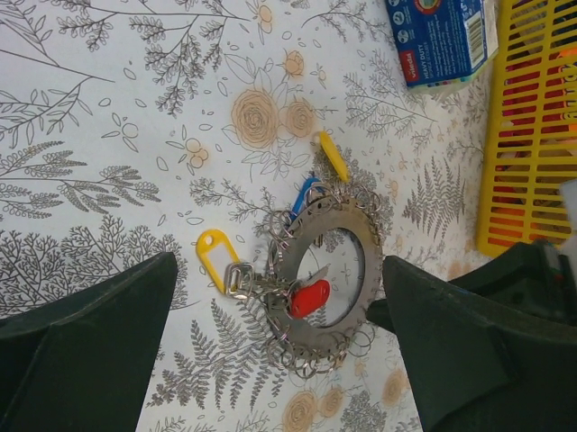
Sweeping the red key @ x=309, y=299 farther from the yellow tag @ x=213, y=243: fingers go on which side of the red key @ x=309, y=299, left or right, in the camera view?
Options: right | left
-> left
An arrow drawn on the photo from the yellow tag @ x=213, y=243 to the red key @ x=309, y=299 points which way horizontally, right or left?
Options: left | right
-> right
